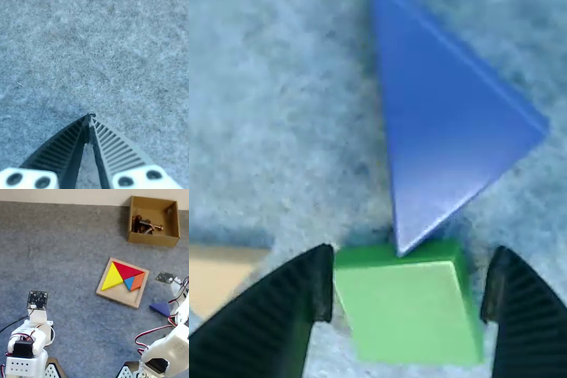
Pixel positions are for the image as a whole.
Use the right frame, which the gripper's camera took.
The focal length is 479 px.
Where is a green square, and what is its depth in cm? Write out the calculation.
Location: (408, 307)
Edges: (345, 312), (474, 301)
Size in pixels = √((474 − 345)² + (312 − 301)²) = 129 px
True size ≈ 3.5 cm
Depth = focal length × true size ÷ size in pixels = 479 × 3.5 ÷ 129 = 13.0 cm
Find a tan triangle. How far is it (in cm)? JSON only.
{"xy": [200, 274], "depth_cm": 14.4}
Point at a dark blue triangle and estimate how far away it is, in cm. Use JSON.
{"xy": [443, 120], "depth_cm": 10.2}
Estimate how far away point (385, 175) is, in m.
0.122
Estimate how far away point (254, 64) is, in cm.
12.0
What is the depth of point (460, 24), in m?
0.102
